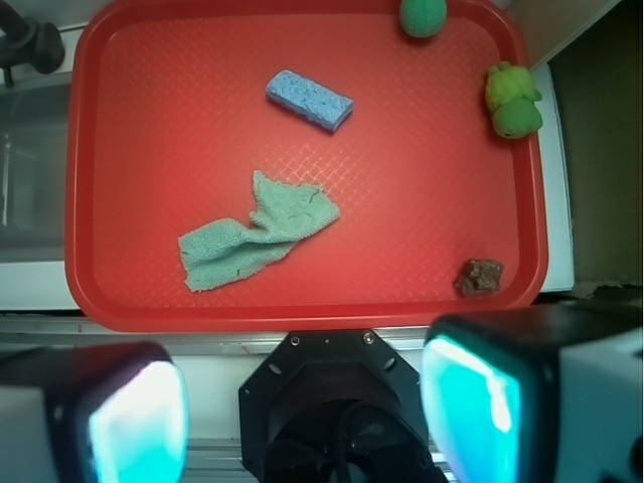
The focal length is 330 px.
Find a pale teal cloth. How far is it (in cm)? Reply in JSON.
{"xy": [257, 234], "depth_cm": 26.5}
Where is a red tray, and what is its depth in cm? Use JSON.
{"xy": [86, 201], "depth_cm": 27.9}
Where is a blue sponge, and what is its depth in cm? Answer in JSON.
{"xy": [310, 99], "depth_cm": 27.7}
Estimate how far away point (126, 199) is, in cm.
28.6
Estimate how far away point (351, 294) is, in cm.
28.2
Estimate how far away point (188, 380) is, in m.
0.277
